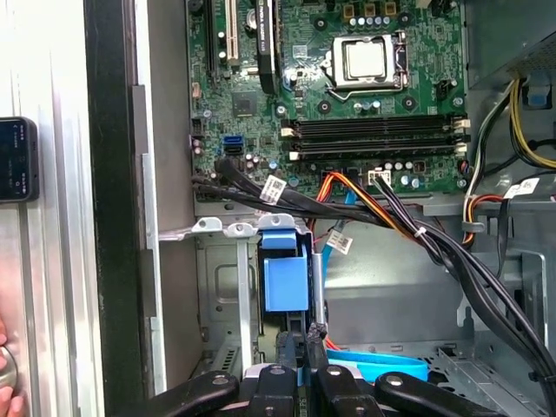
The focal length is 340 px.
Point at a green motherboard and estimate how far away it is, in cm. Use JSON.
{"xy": [232, 112], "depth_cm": 31.0}
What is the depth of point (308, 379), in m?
0.124
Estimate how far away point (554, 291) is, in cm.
21.2
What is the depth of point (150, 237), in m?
0.160
